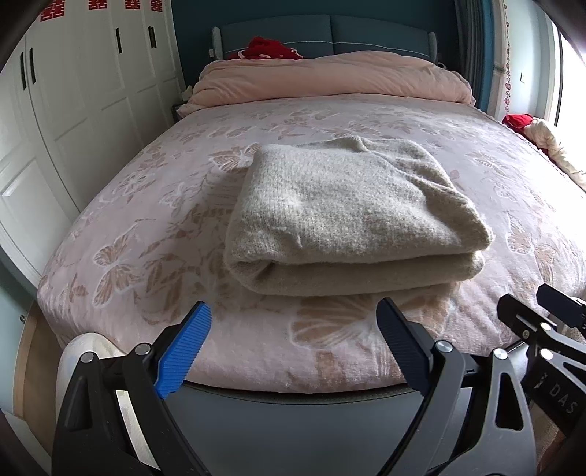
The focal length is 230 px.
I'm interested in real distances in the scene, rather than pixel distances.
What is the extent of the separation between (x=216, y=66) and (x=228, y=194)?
130.4 cm

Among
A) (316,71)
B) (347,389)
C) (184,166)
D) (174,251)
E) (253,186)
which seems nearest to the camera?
(347,389)

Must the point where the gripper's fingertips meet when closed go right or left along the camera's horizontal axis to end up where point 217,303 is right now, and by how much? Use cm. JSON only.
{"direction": "left", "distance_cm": 7.5}

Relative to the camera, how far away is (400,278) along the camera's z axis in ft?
0.60

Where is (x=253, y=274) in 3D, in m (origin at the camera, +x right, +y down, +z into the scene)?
(-0.032, 0.029, 0.184)

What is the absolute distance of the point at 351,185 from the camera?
7.95 inches

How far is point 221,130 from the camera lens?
0.59 metres

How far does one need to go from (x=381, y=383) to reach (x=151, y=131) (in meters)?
1.88

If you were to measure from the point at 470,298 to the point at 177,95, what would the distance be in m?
2.23

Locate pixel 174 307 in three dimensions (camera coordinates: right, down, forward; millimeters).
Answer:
(-125, 72, 208)

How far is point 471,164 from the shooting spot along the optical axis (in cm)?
35.8

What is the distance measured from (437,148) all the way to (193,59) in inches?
81.97

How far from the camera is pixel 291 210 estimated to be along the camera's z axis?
179 mm

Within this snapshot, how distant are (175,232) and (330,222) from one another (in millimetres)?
226

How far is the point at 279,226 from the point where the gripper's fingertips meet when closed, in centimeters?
5.9

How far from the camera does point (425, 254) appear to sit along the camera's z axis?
0.536 feet

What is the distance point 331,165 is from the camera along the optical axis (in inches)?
9.15

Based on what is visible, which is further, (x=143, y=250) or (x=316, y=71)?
(x=316, y=71)

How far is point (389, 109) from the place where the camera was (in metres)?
0.66

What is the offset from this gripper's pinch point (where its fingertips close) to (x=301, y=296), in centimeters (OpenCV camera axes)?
(0.9, 1.9, 7.7)

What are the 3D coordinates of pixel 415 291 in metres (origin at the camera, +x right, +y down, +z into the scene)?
(0.122, 0.051, 0.196)

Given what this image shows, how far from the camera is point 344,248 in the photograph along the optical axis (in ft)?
0.54

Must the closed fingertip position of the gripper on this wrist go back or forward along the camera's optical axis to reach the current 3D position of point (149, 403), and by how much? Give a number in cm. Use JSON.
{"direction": "back", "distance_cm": 8.6}

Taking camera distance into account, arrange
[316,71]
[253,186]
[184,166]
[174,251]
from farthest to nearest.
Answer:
1. [316,71]
2. [184,166]
3. [174,251]
4. [253,186]

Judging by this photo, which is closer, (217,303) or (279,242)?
(279,242)

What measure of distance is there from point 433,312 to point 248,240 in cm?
18.2

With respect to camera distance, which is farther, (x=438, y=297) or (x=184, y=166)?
(x=184, y=166)
